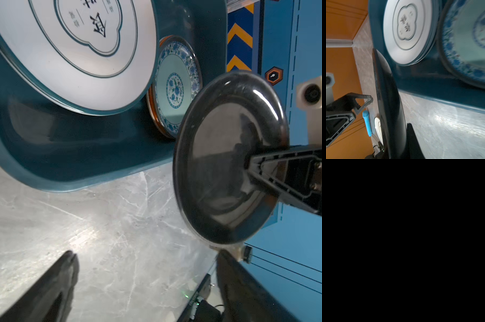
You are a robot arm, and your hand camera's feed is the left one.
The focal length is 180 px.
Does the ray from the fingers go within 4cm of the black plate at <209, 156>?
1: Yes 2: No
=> 2: No
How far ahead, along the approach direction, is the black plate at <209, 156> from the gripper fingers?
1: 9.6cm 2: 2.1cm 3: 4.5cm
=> 1: 9.6cm
